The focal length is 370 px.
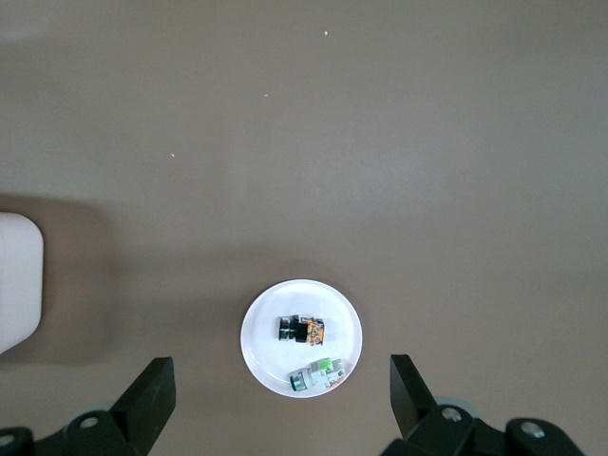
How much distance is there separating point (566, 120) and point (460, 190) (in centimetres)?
19.5

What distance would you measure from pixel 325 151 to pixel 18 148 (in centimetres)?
46.2

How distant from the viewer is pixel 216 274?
0.565 meters

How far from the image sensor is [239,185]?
55.7cm

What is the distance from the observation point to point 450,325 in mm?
575

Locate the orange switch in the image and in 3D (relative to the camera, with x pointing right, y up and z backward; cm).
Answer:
(301,330), at (-0.7, -14.9, -54.5)

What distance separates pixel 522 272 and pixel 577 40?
360 mm

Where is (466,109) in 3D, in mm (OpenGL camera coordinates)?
(244, 182, -555)

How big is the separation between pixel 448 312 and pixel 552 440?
20.24 inches

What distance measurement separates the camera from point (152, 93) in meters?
0.547

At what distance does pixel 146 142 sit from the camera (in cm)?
55.1

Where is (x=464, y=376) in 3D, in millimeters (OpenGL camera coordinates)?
(251, -234, -580)

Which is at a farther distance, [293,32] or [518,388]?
[518,388]

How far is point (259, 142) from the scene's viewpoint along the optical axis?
21.81 inches

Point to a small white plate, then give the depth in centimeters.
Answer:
(263, 344), 56.9 centimeters

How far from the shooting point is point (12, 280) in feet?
1.562

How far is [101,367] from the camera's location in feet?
1.870
